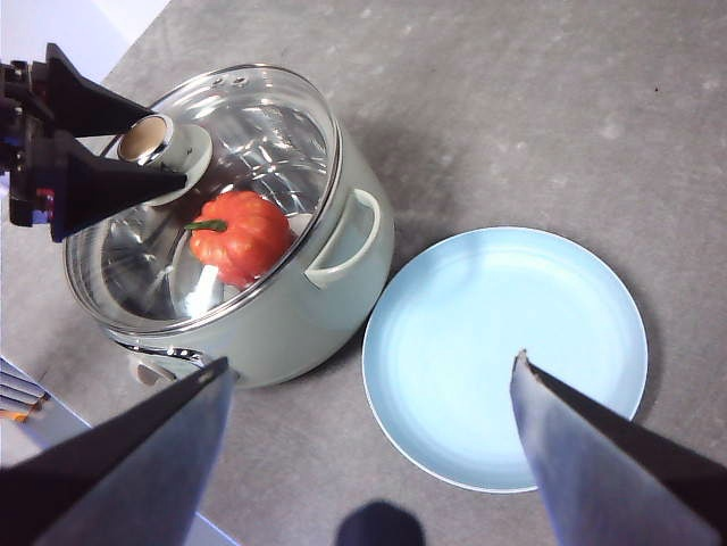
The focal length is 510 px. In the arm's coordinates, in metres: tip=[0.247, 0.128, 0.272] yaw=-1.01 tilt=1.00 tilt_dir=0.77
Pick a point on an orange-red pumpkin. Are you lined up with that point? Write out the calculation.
Orange-red pumpkin: pixel (237, 237)
Going straight down, the gripper lands at: (489, 523)
Offset right in the image: about -0.159 m
Offset up in the image: about 0.193 m
Image right, in the arm's axes = (cos(yaw), sin(yaw)) = (cos(-1.01), sin(-1.01)) = (0.532, -0.847)
Image up, in the arm's axes = (-sin(yaw), cos(yaw)) = (0.847, 0.532)
Move = offset right * image right + offset up * image up = -0.159 * (0.532, -0.847) + 0.193 * (0.847, 0.532) = (0.079, 0.237) m
Goal = tip + move = (0.247, 0.128) + (0.079, 0.237) = (0.326, 0.365) m
Distance to move = sqrt(0.079^2 + 0.237^2) = 0.250 m
Lined up (within 0.02 m)? 0.250 >= 0.02, so no
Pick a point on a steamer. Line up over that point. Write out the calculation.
Steamer: pixel (342, 286)
Going straight down, the gripper lands at: (489, 523)
Offset right in the image: about -0.077 m
Offset up in the image: about 0.145 m
Image right, in the arm's axes = (cos(yaw), sin(yaw)) = (cos(-1.01), sin(-1.01)) = (0.532, -0.847)
Image up, in the arm's axes = (-sin(yaw), cos(yaw)) = (0.847, 0.532)
Move = offset right * image right + offset up * image up = -0.077 * (0.532, -0.847) + 0.145 * (0.847, 0.532) = (0.082, 0.142) m
Goal = tip + move = (0.247, 0.128) + (0.082, 0.142) = (0.329, 0.270) m
Distance to move = sqrt(0.082^2 + 0.142^2) = 0.164 m
Lined up already (within 0.02 m)? 0.164 >= 0.02, so no
